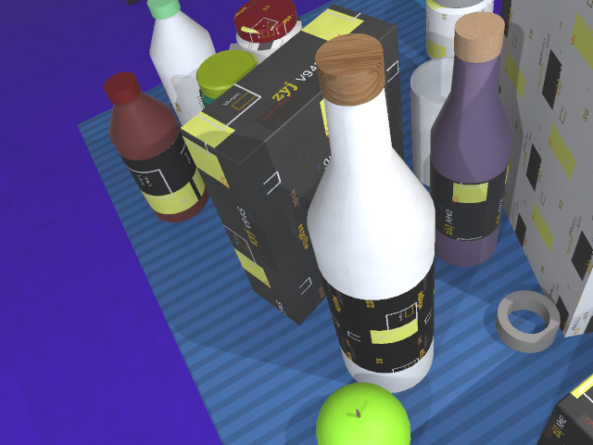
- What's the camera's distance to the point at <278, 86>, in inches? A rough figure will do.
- From the lens, the point at <278, 86> is about 15 in away.
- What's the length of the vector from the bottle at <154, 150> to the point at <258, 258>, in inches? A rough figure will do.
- distance from the bottle at <154, 150> to the point at <258, 258> is roughly 6 in
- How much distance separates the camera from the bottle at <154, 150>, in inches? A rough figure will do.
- From the viewpoint of this photo, the bottle at <154, 150> is 21 in away.
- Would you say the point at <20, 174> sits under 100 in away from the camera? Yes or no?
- yes
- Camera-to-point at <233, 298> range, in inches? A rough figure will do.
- Seen from the camera, the point at <233, 298> lies at a depth of 22 in.
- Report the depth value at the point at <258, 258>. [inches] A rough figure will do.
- The point at <258, 258> has a depth from the camera of 18 in.
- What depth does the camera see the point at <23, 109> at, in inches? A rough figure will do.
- From the lens, the point at <23, 109> is about 84 in away.
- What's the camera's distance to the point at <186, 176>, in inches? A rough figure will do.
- In camera coordinates, the point at <186, 176> has a depth of 23 in.
